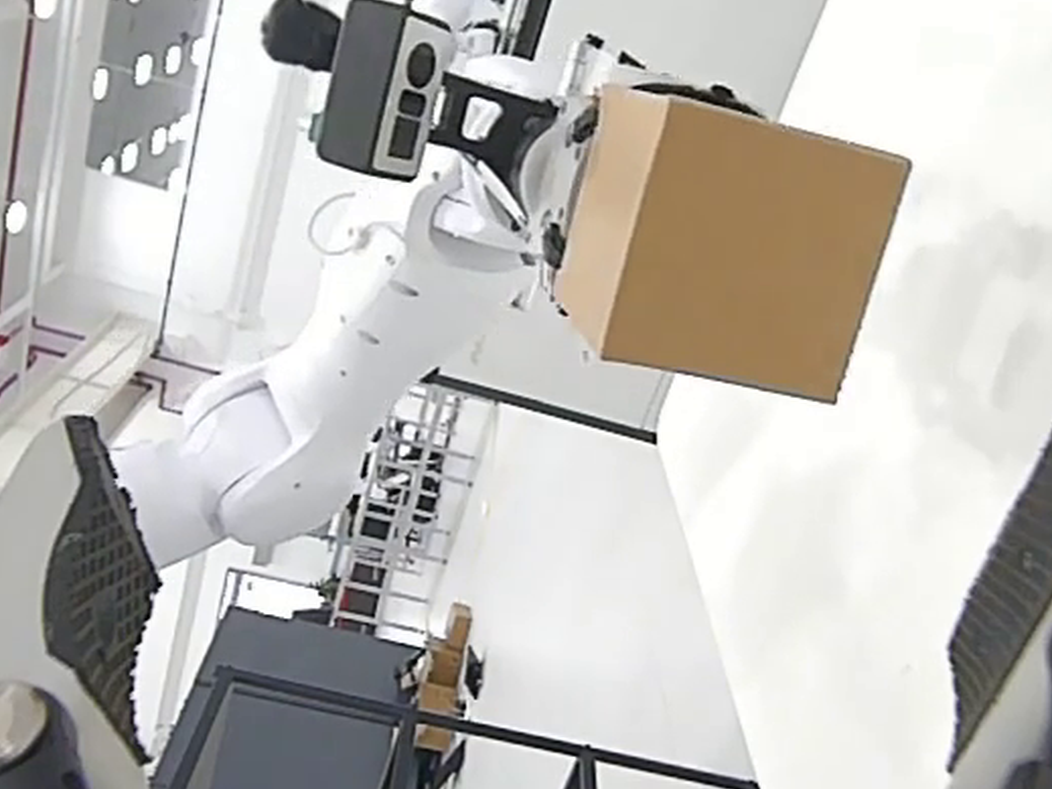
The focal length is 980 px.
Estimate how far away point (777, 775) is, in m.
0.506
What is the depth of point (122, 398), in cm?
636.3
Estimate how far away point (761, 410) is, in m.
0.677
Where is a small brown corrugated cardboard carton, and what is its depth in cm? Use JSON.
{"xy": [728, 240], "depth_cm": 29.7}
